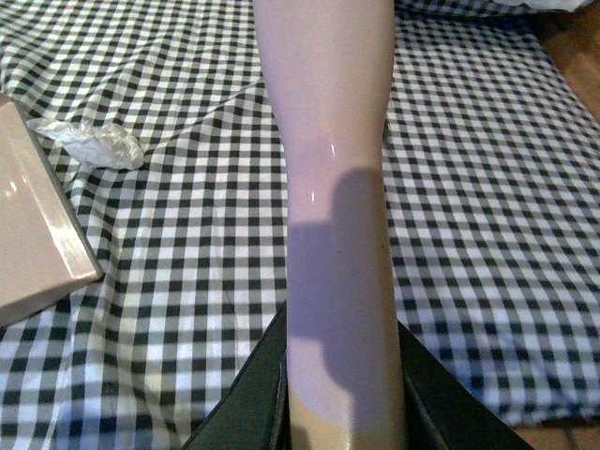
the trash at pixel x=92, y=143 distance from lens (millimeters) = 309
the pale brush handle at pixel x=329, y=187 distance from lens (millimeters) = 79
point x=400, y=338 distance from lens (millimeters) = 83
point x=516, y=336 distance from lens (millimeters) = 297
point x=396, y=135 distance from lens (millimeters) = 418
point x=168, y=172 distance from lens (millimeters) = 355
